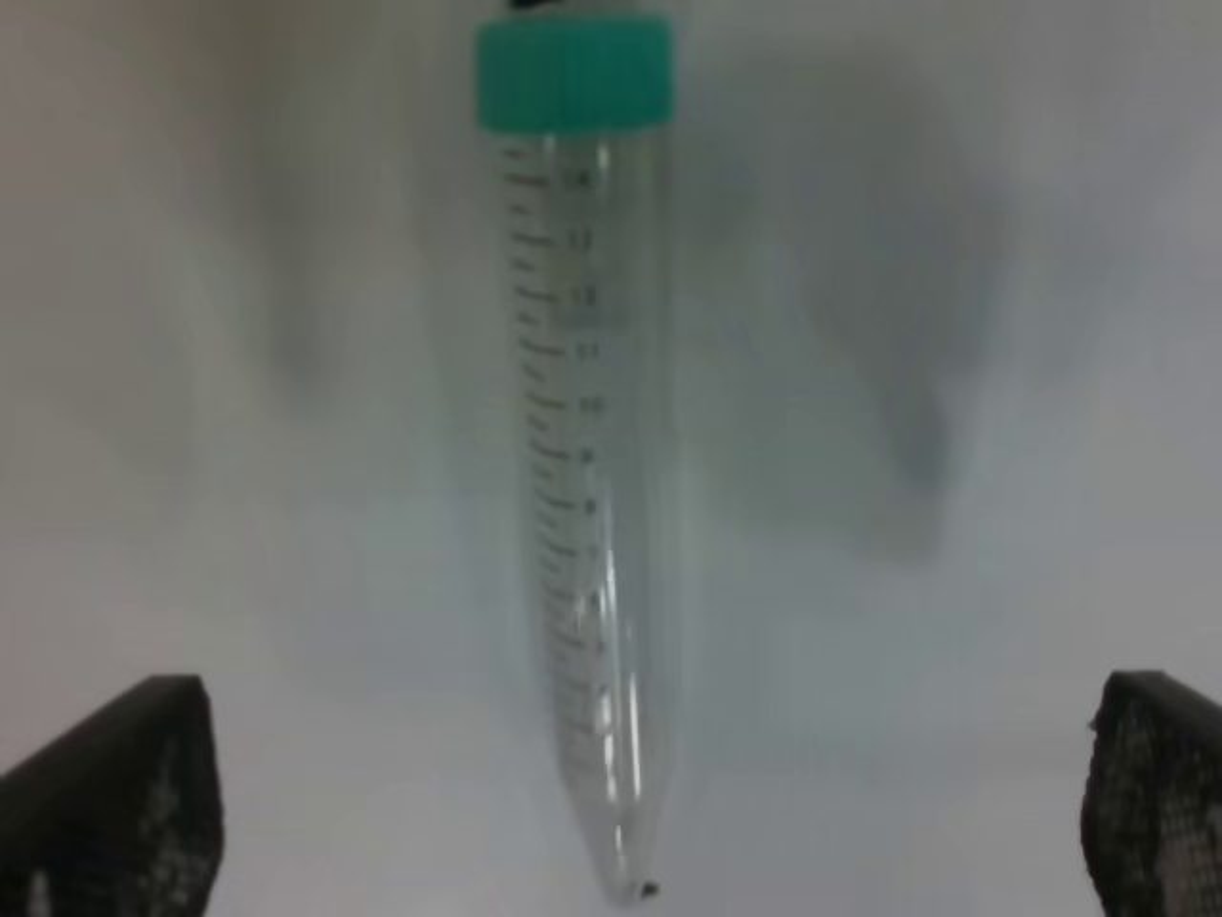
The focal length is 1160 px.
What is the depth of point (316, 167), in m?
0.15
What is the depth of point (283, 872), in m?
0.18
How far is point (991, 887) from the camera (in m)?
0.18
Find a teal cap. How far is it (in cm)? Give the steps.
Location: (554, 75)
Endpoints: (477, 77), (670, 73)
Span in pixels = sqrt((670 - 477)**2 + (77 - 73)**2) = 193 px
Physical span ~ 2.3 cm
Depth = focal length * physical span / span in pixels = 1160 * 2.3 / 193 = 13.8 cm
